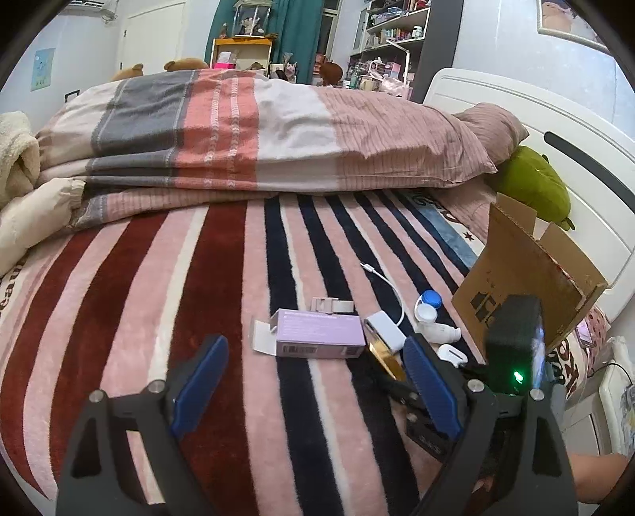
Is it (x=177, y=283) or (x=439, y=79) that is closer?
(x=177, y=283)

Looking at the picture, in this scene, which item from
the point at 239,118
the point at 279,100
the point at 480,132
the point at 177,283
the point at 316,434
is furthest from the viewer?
the point at 480,132

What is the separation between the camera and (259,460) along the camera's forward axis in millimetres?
143

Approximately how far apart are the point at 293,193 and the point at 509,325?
486mm

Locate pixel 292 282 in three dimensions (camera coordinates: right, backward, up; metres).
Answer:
(-0.029, -0.305, -0.017)

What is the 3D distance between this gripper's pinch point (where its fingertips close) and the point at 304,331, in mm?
94

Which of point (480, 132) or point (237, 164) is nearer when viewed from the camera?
point (237, 164)

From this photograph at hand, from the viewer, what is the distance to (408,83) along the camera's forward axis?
3.935 ft

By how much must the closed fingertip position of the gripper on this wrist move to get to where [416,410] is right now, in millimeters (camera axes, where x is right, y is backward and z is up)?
(77, -21, -73)

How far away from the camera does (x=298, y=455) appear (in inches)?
6.02

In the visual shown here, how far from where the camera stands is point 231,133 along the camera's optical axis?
0.39m

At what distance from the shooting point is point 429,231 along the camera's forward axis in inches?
18.95

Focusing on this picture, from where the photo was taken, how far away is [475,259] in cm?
43.2

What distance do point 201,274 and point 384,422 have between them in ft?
0.87

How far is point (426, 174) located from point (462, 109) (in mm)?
866

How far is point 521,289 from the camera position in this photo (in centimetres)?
19.7

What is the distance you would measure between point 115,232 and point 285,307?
32.8 centimetres

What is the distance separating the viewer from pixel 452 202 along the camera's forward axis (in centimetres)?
57.0

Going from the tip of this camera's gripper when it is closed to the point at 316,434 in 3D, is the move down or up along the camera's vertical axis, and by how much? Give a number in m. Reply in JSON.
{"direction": "down", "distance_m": 0.104}

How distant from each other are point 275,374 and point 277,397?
0.077 ft

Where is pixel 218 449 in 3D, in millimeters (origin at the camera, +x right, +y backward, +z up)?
(-77, -142, -143)

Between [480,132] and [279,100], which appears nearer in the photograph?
[279,100]

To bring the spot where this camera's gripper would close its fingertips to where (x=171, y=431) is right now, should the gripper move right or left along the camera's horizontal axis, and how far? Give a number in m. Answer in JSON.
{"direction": "left", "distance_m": 0.041}

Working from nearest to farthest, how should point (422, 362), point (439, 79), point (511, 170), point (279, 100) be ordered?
point (422, 362), point (279, 100), point (511, 170), point (439, 79)

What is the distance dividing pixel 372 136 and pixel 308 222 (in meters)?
0.25

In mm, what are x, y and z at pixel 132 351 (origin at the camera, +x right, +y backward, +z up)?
(-185, -184, -83)

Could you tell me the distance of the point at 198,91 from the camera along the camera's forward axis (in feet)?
1.28
